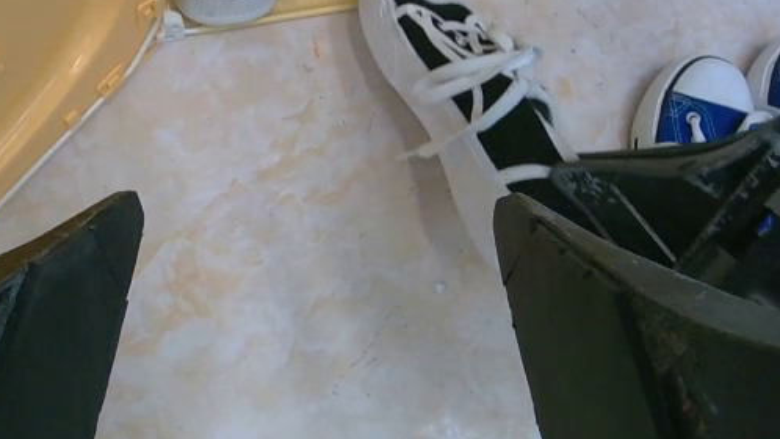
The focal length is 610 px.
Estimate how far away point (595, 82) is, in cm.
49.4
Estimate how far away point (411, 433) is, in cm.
36.5
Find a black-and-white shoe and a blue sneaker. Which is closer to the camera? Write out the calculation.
Black-and-white shoe: at (475, 94), depth ≈ 36.7 cm
Blue sneaker: at (779, 74), depth ≈ 49.7 cm
Depths: 36.7 < 49.7
Answer: black-and-white shoe
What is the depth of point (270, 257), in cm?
38.7
